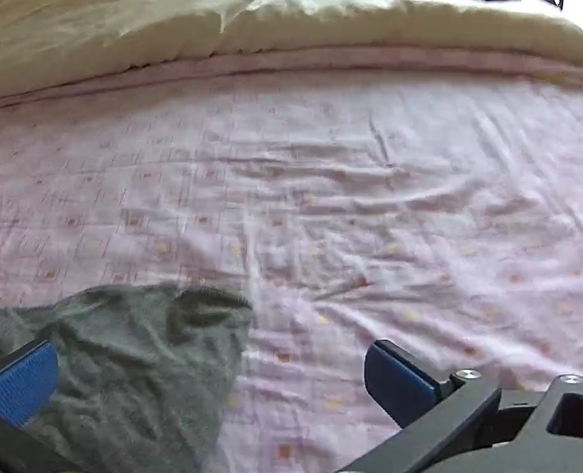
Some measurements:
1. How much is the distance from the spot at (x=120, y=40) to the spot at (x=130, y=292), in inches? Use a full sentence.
The vector from the spot at (x=120, y=40) to the spot at (x=130, y=292) has a length of 21.7 in.
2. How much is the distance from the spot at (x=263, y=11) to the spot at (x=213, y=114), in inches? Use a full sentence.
The vector from the spot at (x=263, y=11) to the spot at (x=213, y=114) has a length of 9.8 in.
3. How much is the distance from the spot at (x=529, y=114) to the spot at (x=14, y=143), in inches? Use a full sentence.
The vector from the spot at (x=529, y=114) to the spot at (x=14, y=143) has a length of 33.5 in.
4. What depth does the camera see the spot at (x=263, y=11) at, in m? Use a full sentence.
Looking through the camera, the spot at (x=263, y=11) is about 0.793 m away.
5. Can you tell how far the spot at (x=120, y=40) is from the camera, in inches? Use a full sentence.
The z-distance from the camera to the spot at (x=120, y=40) is 30.1 in.
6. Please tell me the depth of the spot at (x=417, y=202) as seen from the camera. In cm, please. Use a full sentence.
The spot at (x=417, y=202) appears at a camera distance of 53.5 cm.
